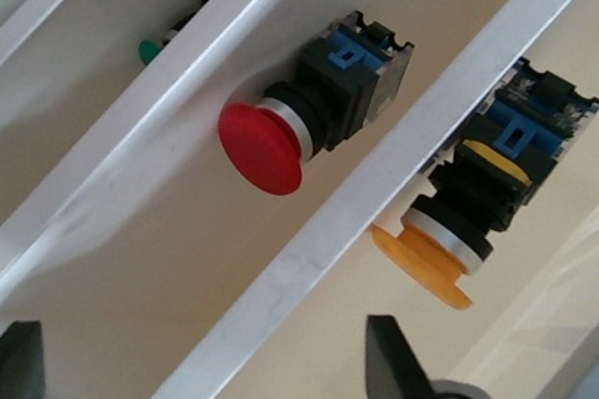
Question: If a tool must reach the red button at (269,143) from the side facing the orange-capped button at (435,251), is that left or right, from the camera's view? Answer in JSON.
Answer: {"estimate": "right"}

Question: If my eyes are on the orange-capped button at (435,251) and I'm where the camera is, should I glance left or right to spot the red button at (269,143)? Answer in JSON.
Answer: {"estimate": "left"}

